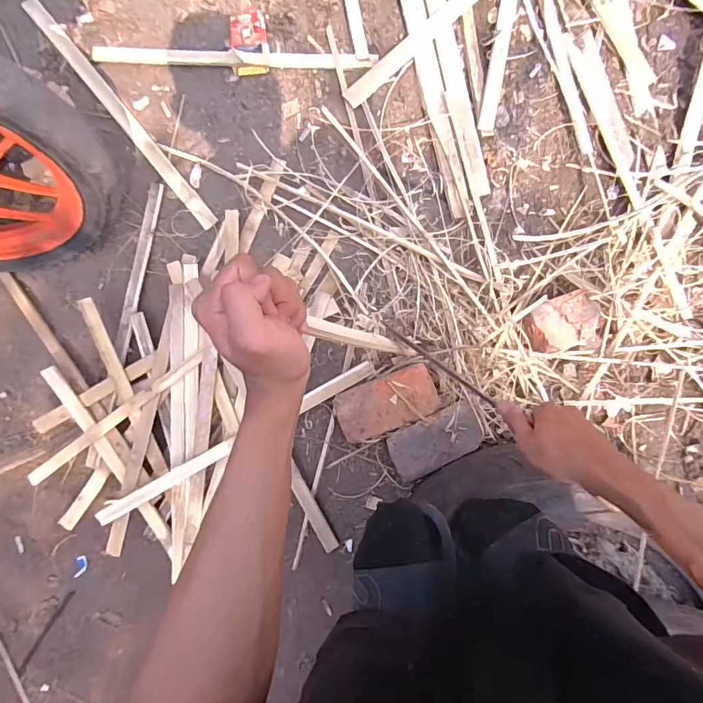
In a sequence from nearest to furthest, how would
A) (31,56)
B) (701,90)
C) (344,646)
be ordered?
(344,646)
(701,90)
(31,56)

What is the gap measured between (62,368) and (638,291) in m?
1.021

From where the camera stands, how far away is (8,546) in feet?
2.920

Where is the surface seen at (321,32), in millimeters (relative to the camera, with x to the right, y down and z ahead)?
(-53, -581, 760)

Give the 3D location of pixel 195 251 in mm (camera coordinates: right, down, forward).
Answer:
(-290, -189, 822)

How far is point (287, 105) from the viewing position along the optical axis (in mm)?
781

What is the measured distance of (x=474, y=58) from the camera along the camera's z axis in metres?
0.731

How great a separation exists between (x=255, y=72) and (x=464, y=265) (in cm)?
52.8

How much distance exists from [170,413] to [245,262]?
1.884 feet

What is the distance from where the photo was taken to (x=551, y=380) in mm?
742

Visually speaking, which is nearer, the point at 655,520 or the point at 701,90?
the point at 655,520

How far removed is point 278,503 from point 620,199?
0.751m

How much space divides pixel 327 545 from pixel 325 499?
77 millimetres

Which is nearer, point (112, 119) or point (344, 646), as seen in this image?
point (344, 646)

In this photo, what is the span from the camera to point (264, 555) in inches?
12.23

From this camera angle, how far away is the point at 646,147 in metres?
0.706

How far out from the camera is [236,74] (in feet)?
2.596

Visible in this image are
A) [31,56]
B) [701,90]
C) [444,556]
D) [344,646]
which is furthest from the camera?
[31,56]

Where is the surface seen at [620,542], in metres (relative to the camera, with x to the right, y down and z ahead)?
(0.371, 0.261, 0.592)

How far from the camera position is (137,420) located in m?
0.789

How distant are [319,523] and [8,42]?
1072 mm

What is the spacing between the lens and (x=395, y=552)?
1.628ft

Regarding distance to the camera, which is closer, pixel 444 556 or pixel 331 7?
pixel 444 556
